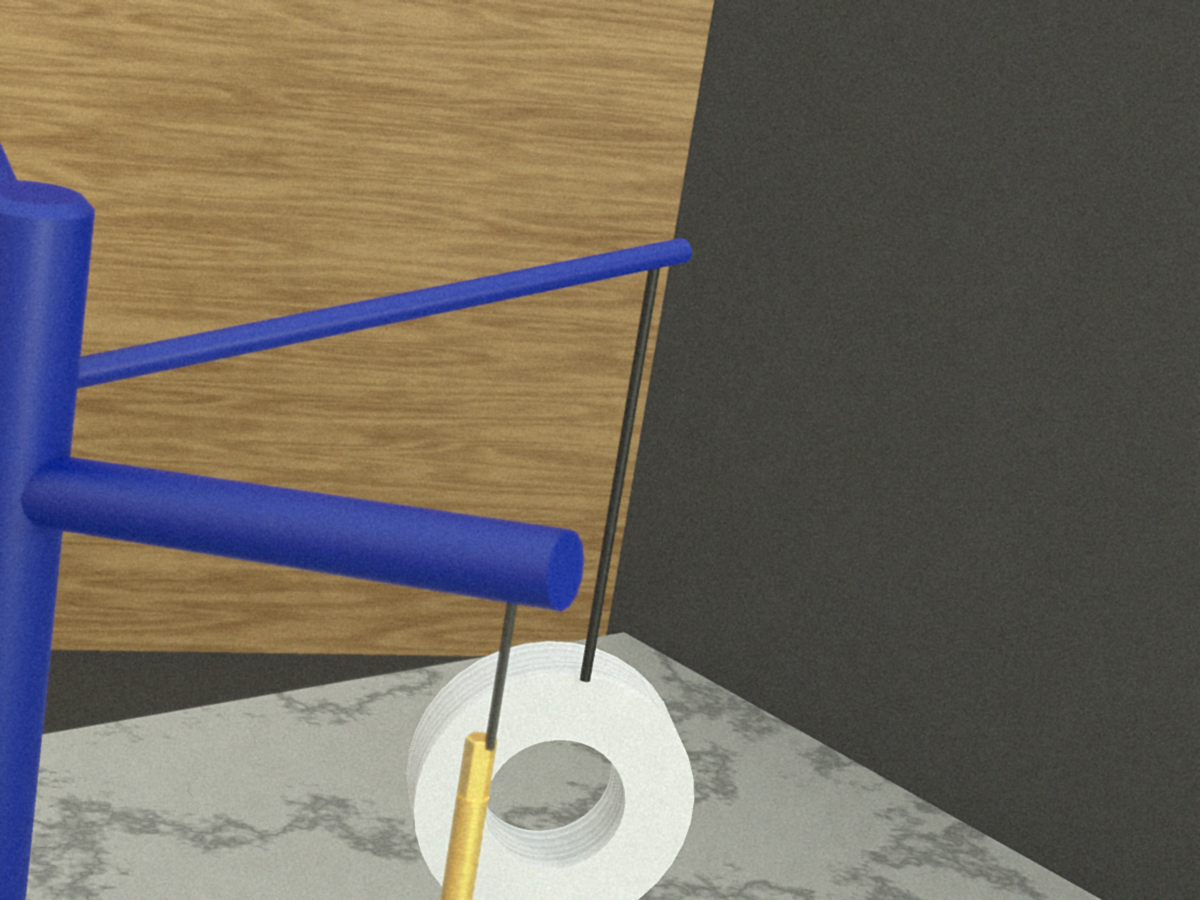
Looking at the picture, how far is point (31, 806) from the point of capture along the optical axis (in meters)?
0.440

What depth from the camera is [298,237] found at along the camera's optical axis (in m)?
2.632

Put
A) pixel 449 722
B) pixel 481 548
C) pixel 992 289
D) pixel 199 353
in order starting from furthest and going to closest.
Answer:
pixel 992 289 → pixel 449 722 → pixel 199 353 → pixel 481 548

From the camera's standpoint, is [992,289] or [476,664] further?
[992,289]

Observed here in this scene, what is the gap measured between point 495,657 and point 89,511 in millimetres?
172

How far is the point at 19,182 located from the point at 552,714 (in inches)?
7.63

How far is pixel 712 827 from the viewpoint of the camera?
1.033 meters

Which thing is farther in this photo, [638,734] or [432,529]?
[638,734]

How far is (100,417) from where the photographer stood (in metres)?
2.625

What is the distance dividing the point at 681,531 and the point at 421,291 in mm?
722

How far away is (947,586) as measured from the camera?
42.28 inches

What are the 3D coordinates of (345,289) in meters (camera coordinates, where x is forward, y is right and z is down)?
(2.668, -0.271, -0.171)

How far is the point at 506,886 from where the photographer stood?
56.7 cm

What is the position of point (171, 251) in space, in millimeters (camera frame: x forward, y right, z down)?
(2592, -443, -205)

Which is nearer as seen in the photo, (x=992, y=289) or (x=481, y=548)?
(x=481, y=548)

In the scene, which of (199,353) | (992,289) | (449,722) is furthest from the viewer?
(992,289)

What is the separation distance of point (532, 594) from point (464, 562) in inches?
0.47

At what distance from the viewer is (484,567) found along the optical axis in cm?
37.8

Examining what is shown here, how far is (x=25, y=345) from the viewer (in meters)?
0.408

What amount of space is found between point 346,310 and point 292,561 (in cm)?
8.3

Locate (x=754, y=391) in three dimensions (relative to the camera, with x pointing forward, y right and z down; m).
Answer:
(1.150, 0.071, -0.027)

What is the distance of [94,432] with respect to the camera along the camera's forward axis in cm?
262.8

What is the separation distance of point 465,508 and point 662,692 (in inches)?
64.76
